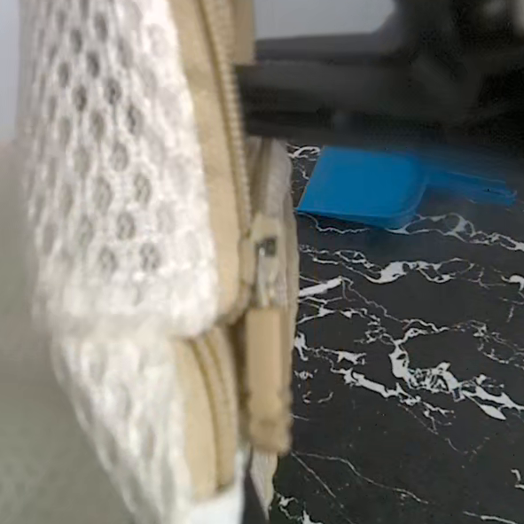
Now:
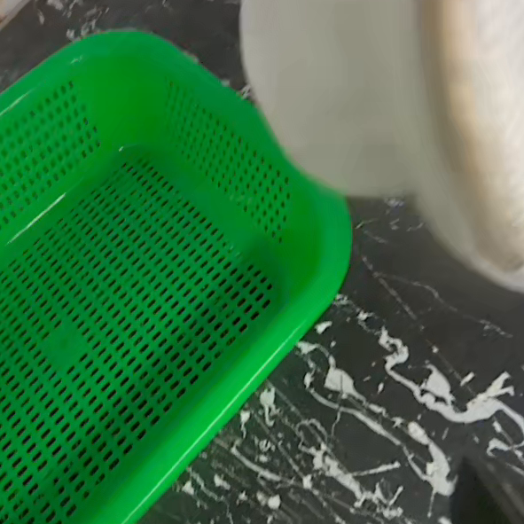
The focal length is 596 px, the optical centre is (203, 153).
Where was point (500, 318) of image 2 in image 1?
[413, 484]
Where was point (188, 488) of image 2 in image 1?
out of view
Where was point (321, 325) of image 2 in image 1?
hidden
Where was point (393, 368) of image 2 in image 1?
out of view
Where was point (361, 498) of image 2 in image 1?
out of view
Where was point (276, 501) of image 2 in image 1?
out of view
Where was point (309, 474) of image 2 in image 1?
out of view
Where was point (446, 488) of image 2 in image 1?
out of view
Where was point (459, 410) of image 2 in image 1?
out of view
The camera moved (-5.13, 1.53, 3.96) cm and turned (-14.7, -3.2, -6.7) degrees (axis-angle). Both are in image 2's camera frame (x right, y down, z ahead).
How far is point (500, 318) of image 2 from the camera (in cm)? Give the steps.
Same point in image 1: (413, 484)
Lens distortion: small, but non-square pixels can throw off triangulation
Depth ≈ 40.2 cm
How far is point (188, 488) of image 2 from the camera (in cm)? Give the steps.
Same point in image 1: out of view, so can't triangulate
Depth ≈ 37.6 cm
